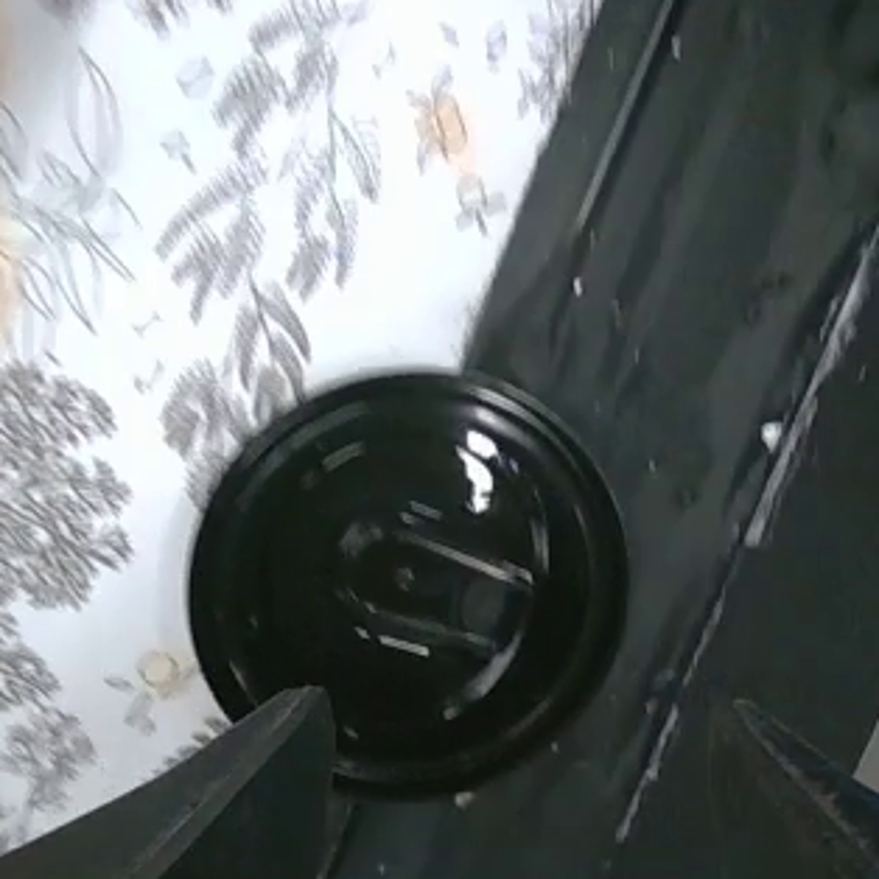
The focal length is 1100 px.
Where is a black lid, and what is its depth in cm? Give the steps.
Location: (410, 552)
Endpoints: (231, 471), (594, 681)
Apparent span = sqrt((594 - 231)^2 + (681 - 471)^2) = 419 px
True span: about 9.4 cm
Distance = focal length * true span / apparent span = 1100 * 9.4 / 419 = 24.7 cm
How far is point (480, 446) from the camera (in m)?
0.239
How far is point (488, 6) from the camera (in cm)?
22.1
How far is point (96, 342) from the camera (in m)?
0.216
